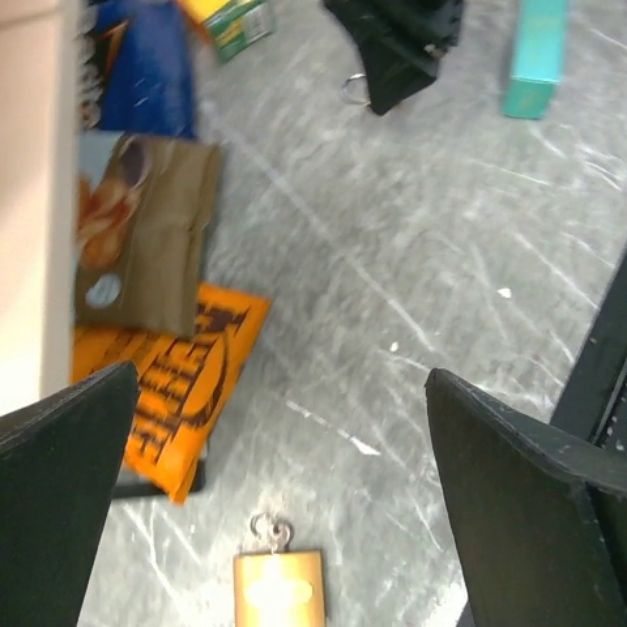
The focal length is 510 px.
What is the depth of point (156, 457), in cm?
36.7
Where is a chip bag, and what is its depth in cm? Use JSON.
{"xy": [188, 375], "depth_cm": 38.4}
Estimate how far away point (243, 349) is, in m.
0.408
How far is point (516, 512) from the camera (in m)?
0.086
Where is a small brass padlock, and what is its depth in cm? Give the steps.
Location: (278, 584)
Edges: (234, 570), (321, 570)
Apparent size = 321 - 234 = 87 px
True size: about 6.5 cm
Depth = focal length * true size / apparent size = 510 * 6.5 / 87 = 38.1 cm
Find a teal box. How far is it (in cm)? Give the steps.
Location: (542, 18)
Edges: (514, 54), (562, 62)
Apparent size = sqrt((562 - 514)^2 + (62 - 54)^2) = 49 px
True size: about 4.3 cm
Depth = focal length * true size / apparent size = 510 * 4.3 / 49 = 44.8 cm
